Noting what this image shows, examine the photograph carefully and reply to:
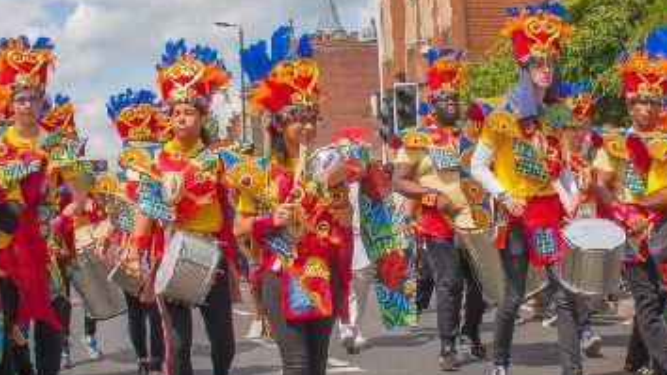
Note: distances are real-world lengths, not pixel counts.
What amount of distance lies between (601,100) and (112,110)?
11273 millimetres

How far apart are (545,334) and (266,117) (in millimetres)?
5617

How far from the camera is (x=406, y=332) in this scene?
38.3ft

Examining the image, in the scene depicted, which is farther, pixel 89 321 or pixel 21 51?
pixel 89 321

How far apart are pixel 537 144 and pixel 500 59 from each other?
59.7 ft

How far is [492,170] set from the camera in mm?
7661

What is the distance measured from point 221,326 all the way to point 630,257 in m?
2.75

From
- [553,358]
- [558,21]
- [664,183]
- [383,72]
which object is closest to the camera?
[664,183]

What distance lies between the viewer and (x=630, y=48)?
1685 cm

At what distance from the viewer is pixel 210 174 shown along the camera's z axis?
6.73 metres

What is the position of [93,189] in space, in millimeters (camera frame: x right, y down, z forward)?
(-1975, 14, 9126)

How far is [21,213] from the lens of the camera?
687 centimetres

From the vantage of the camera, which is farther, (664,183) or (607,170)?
(607,170)

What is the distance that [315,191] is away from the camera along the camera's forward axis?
19.2 feet

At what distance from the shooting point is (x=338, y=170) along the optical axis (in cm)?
566

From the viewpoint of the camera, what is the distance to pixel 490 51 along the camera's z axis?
27129 mm

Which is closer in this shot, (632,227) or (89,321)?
(632,227)

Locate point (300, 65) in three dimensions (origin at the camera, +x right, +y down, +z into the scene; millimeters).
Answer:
(-180, -670, 6026)

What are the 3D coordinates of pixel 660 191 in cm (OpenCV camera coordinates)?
(186, 2, 622)

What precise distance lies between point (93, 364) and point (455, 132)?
4.04 metres

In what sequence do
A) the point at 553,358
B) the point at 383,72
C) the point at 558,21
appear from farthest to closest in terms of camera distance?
1. the point at 383,72
2. the point at 553,358
3. the point at 558,21

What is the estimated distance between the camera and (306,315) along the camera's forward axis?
568 centimetres

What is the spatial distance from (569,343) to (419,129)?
3101 millimetres
